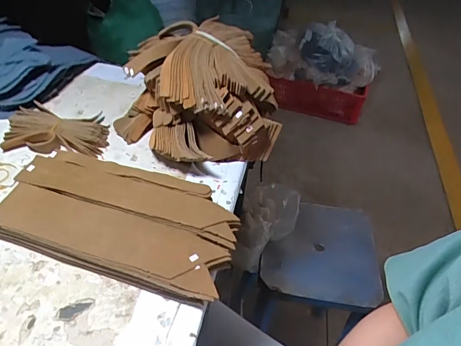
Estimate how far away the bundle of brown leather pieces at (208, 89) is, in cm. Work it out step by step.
Edge pixels: (114, 125), (282, 125)
Actual span ≈ 22.5 cm
Span in pixels = 282 − 114 = 168 px
Focal length ≈ 370 px
Distance from the camera = focal length × actual span / span in pixels = 370 × 22.5 / 168 = 49.6 cm
